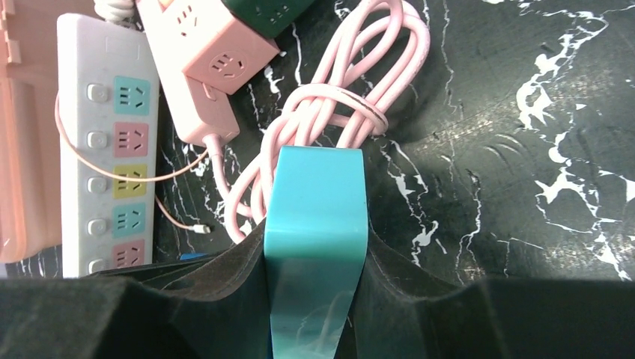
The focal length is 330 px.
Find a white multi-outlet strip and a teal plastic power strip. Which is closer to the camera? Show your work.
White multi-outlet strip: at (108, 78), depth ≈ 28.0 cm
Teal plastic power strip: at (316, 228), depth ≈ 10.1 cm
Compare the depths: 10.1 < 28.0
Answer: teal plastic power strip
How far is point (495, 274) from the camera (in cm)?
20.3
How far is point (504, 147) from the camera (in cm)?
19.7
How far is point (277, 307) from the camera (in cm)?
12.2
